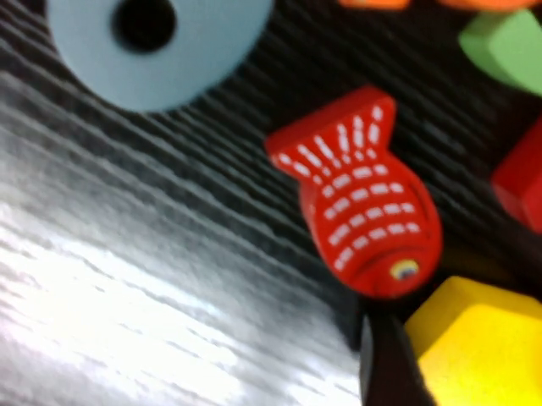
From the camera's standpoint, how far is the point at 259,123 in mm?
100

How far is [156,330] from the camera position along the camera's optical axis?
11.3 centimetres

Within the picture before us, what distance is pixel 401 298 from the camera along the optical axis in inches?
4.49

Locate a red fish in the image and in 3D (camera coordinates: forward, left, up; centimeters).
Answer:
[364, 204], at (9.3, -1.8, 0.1)

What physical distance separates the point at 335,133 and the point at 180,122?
0.031m

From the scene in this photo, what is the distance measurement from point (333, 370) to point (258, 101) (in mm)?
67

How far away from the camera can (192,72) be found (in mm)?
87

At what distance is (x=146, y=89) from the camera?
87 millimetres

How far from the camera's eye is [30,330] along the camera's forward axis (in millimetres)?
115

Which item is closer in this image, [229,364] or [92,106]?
[92,106]

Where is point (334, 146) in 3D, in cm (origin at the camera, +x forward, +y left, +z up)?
(8.9, -1.2, 1.1)

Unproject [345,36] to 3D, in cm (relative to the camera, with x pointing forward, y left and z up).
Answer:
(9.5, -1.5, 3.2)

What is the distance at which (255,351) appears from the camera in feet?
0.387

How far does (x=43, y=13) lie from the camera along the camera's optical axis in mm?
89

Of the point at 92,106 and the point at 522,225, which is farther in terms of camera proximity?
the point at 522,225

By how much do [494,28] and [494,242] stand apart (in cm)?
4.9

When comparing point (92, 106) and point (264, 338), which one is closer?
point (92, 106)
